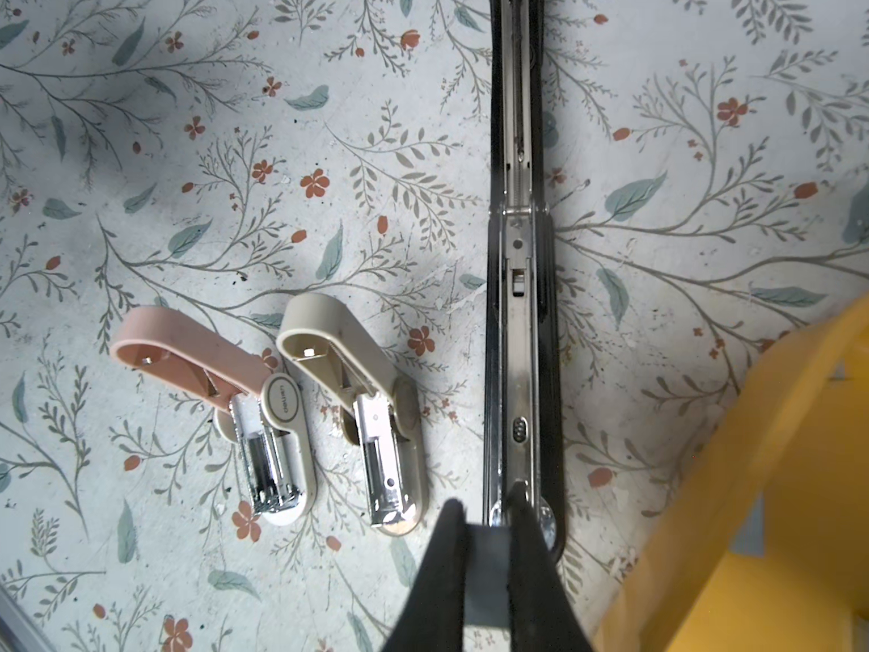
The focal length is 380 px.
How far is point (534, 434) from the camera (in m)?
0.147
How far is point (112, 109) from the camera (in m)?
0.248
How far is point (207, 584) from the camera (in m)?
0.193
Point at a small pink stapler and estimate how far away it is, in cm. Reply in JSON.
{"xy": [163, 344], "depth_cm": 13.8}
